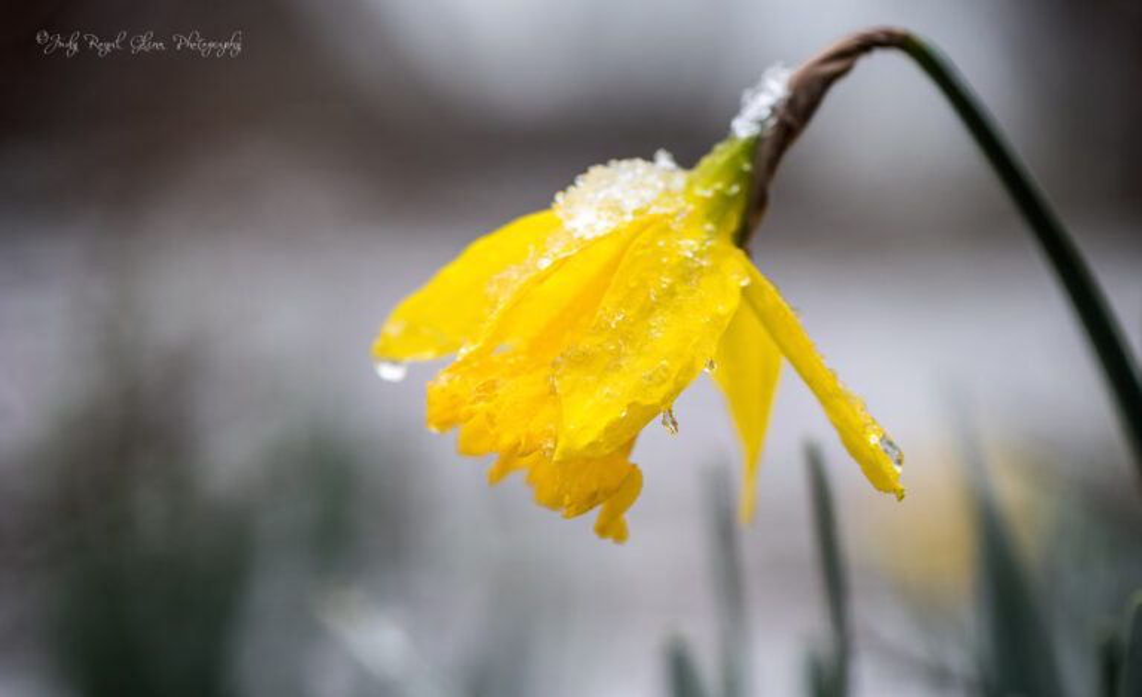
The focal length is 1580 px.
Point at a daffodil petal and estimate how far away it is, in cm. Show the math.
Location: (826, 385)
Edges: (742, 254), (903, 495)
Apparent size = √((903 − 742)² + (495 − 254)²) = 290 px
Real size ≈ 3.6 cm
Depth = focal length × real size / apparent size = 1580 × 3.6 / 290 = 19.6 cm
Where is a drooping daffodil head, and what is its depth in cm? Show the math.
Location: (614, 333)
Edges: (373, 351), (797, 320)
Apparent size = √((797 − 373)² + (351 − 320)²) = 425 px
Real size ≈ 5.6 cm
Depth = focal length × real size / apparent size = 1580 × 5.6 / 425 = 20.8 cm
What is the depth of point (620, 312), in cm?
20.3
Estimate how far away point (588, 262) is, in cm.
20.9
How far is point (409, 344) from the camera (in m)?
0.23
